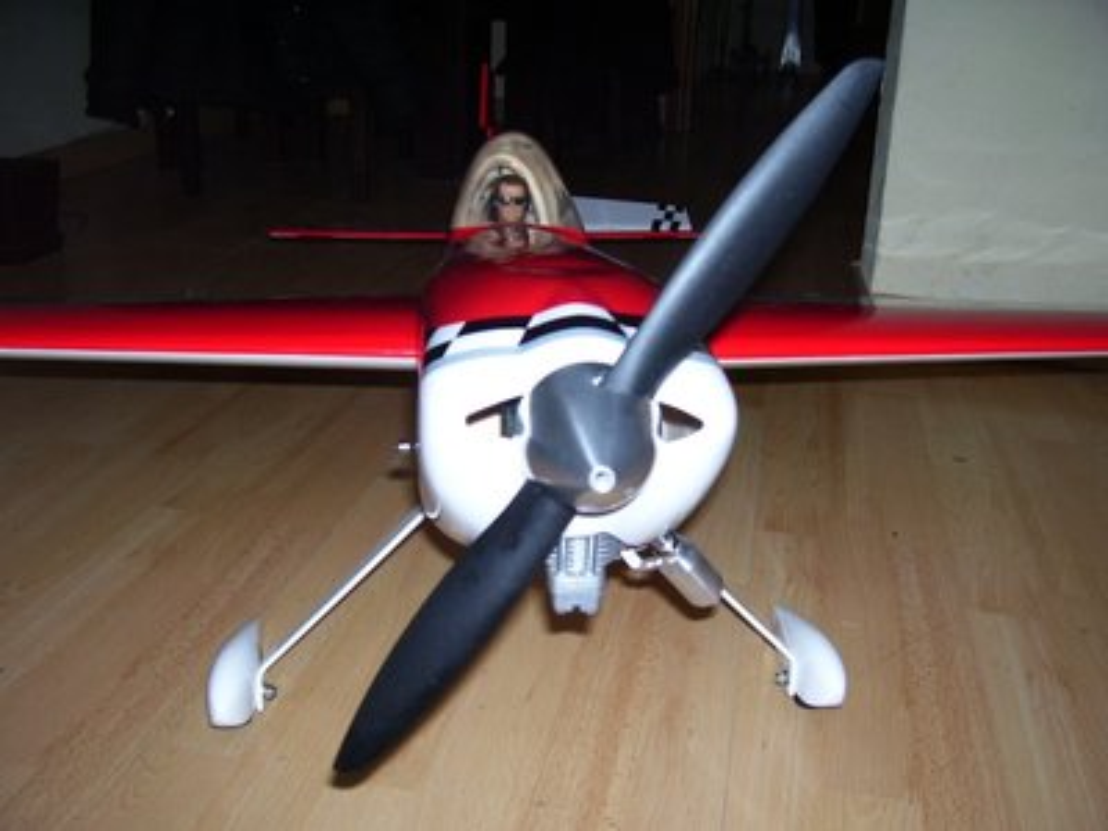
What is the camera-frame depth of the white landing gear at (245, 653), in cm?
77.8
